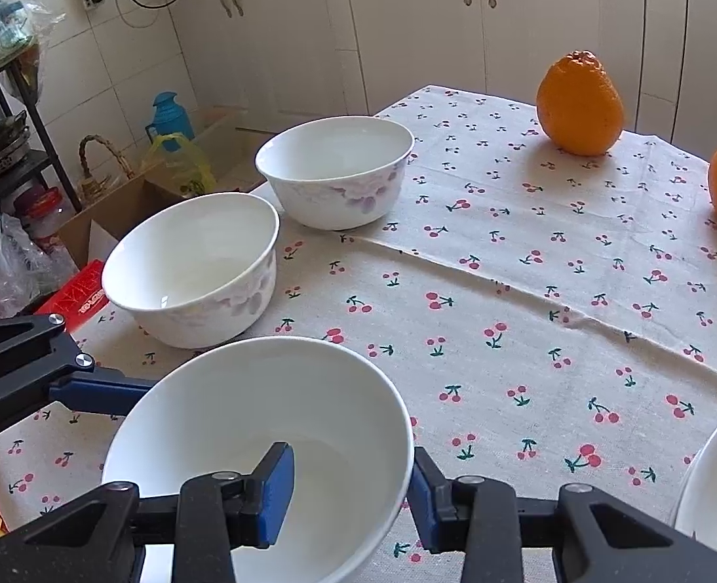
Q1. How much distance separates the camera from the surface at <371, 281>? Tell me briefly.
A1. About 0.310m.

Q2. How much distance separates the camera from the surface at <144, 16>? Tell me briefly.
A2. 1.488m.

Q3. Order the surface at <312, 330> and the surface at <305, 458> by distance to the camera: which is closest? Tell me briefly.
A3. The surface at <305, 458> is nearer.

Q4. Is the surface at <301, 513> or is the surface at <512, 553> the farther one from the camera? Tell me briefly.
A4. The surface at <301, 513> is the more distant one.

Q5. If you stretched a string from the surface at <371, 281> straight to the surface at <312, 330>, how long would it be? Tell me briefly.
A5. Around 0.052m.

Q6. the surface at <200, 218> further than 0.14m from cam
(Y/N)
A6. Y.

